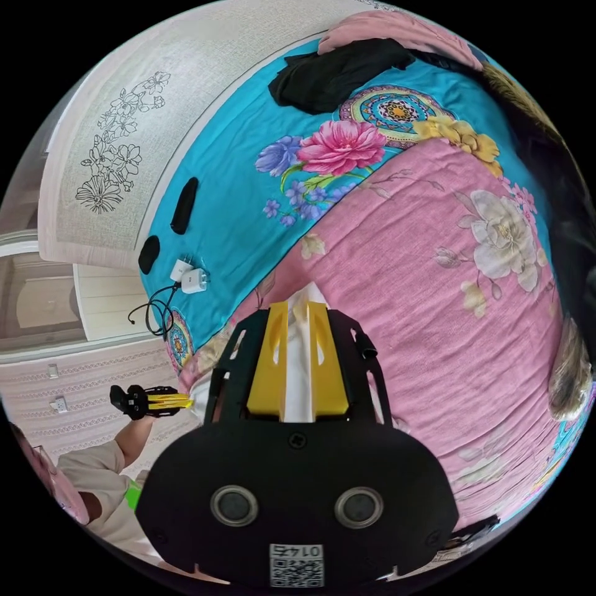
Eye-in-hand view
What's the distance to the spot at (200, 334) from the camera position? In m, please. 0.332 m
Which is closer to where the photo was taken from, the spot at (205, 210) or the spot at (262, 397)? the spot at (262, 397)
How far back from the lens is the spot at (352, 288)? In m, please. 0.185 m
